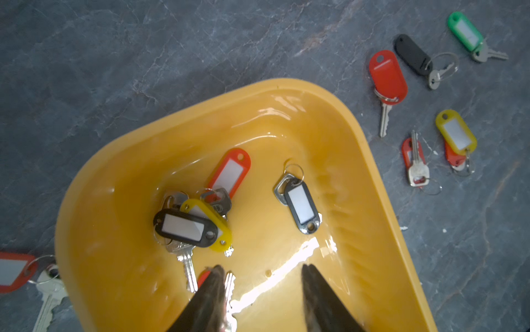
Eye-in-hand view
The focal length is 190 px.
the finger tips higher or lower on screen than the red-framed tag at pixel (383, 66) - lower
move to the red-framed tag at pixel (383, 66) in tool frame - right by 115 millimeters, up by 89 millimeters, forward by 135 millimeters
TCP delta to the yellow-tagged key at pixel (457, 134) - right by 202 millimeters, up by 30 millimeters, forward by 123 millimeters
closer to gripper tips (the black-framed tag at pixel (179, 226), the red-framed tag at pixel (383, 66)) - the black-framed tag
